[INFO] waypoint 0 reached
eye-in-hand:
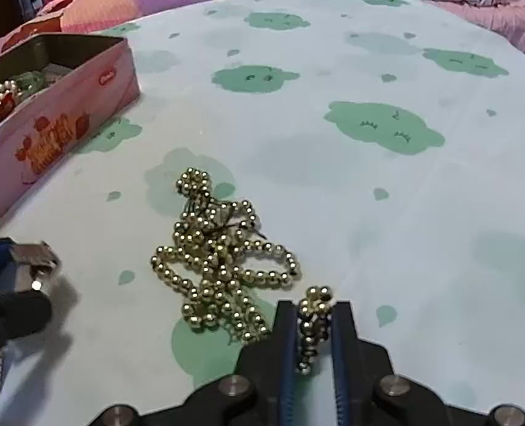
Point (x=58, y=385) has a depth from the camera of 4.8 inches.
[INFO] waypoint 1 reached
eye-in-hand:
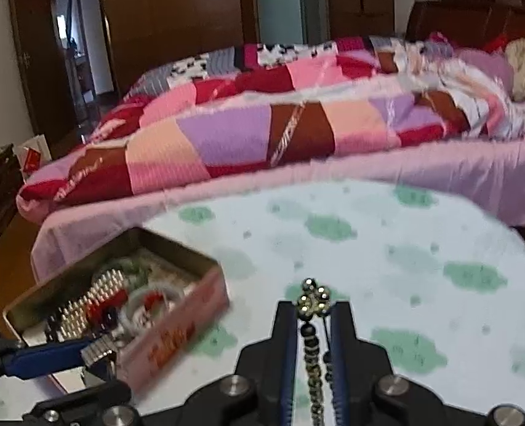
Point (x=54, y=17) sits 131.2 inches from the camera.
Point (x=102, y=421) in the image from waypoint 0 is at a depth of 2.6 inches.
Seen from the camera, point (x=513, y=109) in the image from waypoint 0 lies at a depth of 8.2 inches.
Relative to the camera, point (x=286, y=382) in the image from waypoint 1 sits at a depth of 3.3 inches.
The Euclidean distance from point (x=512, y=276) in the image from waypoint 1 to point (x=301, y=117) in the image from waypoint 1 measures 31.4 inches.
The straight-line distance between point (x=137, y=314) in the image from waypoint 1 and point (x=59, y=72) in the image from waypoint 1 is 165.2 inches.
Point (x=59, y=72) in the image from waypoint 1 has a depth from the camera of 140.4 inches.
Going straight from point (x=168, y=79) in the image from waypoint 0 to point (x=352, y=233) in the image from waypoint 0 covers 8.2 inches.
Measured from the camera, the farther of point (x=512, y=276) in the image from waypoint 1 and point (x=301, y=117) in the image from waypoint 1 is point (x=301, y=117) in the image from waypoint 1.
